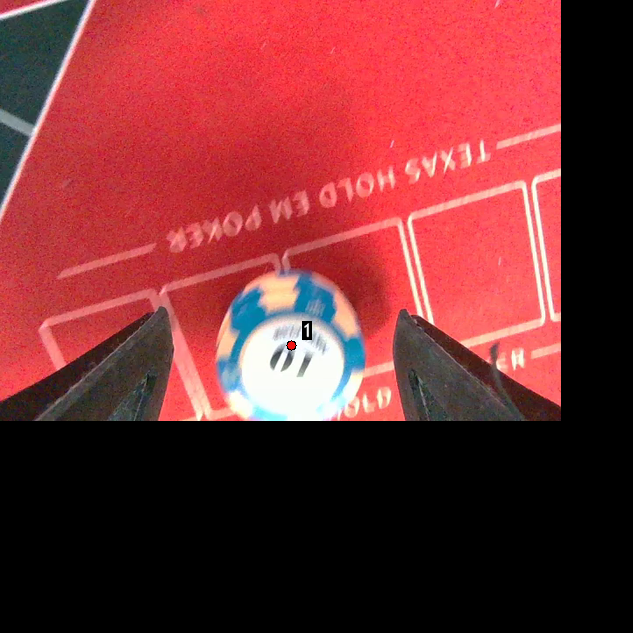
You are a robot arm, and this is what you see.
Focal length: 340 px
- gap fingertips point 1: 0.7 centimeters
